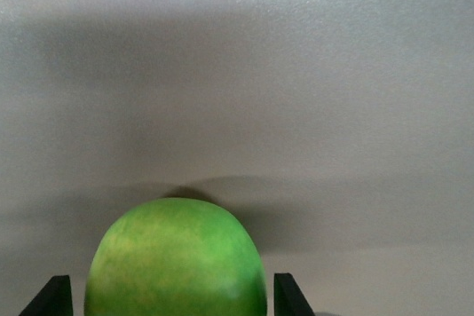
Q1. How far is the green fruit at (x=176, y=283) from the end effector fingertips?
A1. 0.038 meters

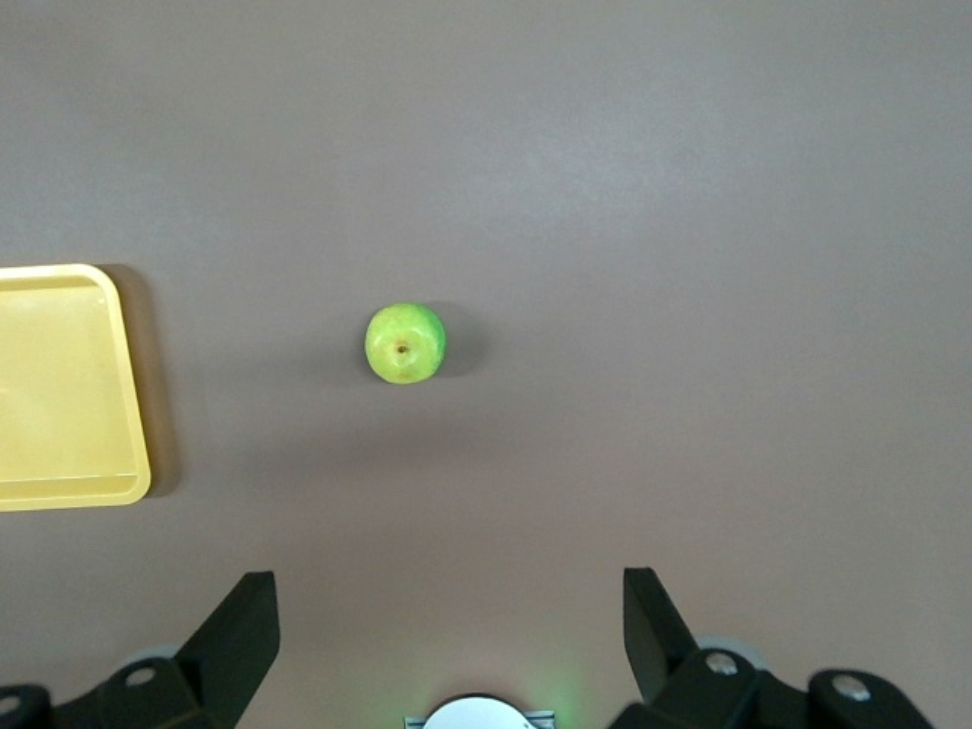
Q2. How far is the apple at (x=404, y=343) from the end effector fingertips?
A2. 0.420 meters

